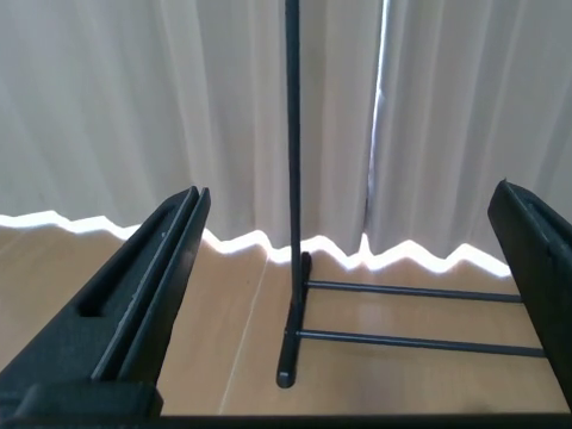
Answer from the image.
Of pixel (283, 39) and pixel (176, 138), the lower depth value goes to pixel (283, 39).
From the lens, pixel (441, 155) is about 0.943 metres away.
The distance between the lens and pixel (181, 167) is 1.138 metres.
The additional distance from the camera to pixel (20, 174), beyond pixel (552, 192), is 0.323 metres.
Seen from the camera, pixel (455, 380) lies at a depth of 0.806 metres.
